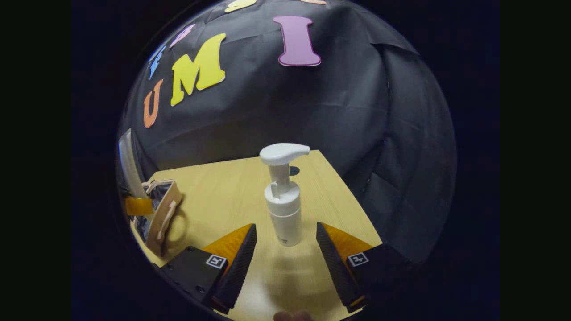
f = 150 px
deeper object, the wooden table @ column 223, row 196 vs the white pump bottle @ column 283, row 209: wooden table
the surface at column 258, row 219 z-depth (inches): 11.2
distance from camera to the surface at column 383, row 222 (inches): 28.1
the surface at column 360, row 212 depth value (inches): 10.5
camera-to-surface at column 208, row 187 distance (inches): 16.4
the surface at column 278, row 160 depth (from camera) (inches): 4.7
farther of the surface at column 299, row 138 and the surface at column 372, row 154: surface at column 372, row 154
